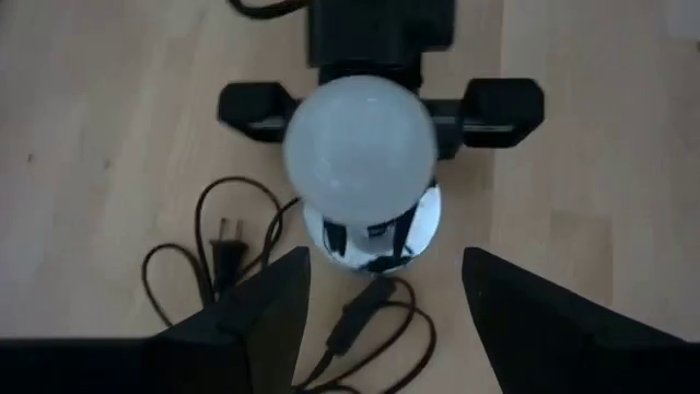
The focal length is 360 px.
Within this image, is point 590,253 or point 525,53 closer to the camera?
point 590,253

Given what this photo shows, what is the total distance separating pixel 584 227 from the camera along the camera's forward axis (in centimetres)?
26.4

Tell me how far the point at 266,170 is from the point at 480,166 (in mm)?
172

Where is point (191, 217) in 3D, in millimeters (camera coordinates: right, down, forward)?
(-130, 14, 286)

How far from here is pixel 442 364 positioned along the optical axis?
0.253 metres

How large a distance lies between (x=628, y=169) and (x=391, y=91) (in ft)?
0.814

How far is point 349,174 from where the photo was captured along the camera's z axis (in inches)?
4.83

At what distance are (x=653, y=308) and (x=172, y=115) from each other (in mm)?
405

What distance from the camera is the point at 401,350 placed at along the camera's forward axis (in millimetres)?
255

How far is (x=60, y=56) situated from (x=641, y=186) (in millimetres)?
512

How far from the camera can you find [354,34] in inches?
5.99

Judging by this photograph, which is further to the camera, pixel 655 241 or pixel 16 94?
pixel 16 94

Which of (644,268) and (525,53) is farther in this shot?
(525,53)

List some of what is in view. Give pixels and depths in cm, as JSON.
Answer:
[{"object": "bulb", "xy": [361, 148], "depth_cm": 12.1}]

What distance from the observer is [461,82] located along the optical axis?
295 mm

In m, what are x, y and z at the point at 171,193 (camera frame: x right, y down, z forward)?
(-0.150, -0.006, 0.291)

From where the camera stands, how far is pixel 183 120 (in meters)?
0.305

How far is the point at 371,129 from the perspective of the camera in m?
0.121
